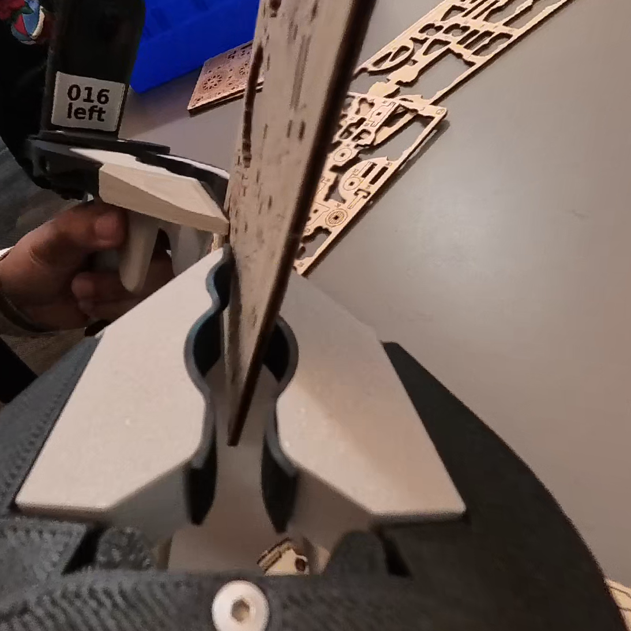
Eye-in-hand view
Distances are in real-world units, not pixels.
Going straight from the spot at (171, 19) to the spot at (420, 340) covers 425mm.
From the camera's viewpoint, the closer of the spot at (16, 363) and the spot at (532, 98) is the spot at (532, 98).
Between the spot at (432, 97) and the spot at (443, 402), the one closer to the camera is the spot at (443, 402).
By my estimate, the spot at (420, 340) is 237mm from the camera.
